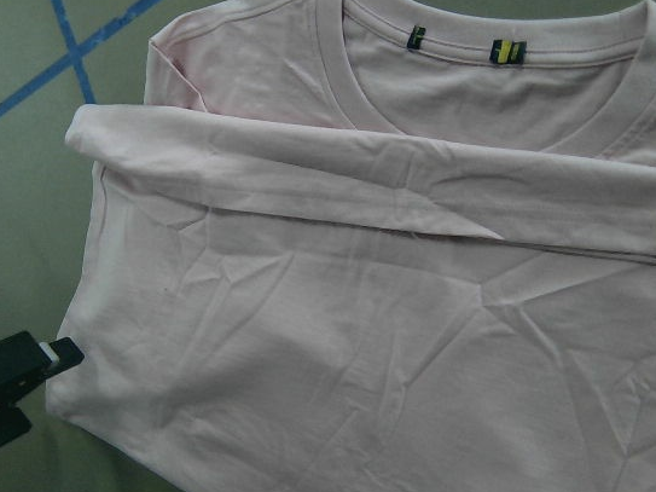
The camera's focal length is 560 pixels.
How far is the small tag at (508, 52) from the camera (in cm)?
28.8
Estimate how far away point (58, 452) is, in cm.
45.9
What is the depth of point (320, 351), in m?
0.34
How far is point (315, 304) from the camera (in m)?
0.35
